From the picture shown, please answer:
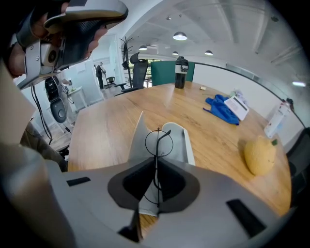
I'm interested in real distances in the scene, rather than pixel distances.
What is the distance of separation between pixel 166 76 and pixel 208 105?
834 mm

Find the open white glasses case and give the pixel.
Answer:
(177, 137)

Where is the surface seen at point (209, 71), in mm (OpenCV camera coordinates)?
(503, -479, 515)

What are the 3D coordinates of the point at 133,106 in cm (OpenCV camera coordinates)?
(-9.4, -6.6, 28.7)

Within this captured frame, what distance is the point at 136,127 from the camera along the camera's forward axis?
0.20 meters

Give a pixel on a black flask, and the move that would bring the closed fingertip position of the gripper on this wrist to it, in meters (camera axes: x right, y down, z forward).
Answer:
[181,71], offset (0.165, -0.372, 0.286)

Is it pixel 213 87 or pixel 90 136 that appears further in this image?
pixel 213 87

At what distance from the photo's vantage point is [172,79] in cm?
86.4

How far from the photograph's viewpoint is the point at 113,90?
128.07 inches

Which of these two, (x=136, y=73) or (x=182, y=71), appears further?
(x=136, y=73)

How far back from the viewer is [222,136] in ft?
0.54

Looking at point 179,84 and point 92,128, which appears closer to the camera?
point 92,128

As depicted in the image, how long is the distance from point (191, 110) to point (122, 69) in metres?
3.30

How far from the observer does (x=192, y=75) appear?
67.2 cm

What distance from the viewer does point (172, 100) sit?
0.32m

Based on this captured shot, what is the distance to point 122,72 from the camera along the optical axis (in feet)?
7.98

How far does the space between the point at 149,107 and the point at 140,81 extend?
1.06 metres

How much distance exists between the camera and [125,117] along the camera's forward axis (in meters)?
0.23

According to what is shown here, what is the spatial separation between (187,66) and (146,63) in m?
0.83
